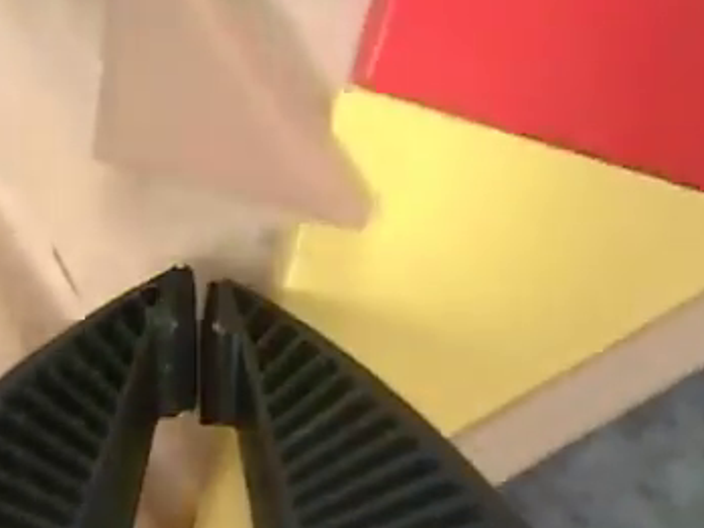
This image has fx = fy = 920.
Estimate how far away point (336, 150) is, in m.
0.123
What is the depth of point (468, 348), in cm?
12.9
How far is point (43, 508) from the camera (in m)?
0.087
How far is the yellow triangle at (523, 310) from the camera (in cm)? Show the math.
Real size ≈ 3.9 cm
Endpoints: (492, 413), (572, 152)
Size in pixels = √((572 - 492)² + (413 - 152)²) = 273 px
Depth = focal length · real size / size in pixels = 920 · 3.9 / 273 = 13.1 cm
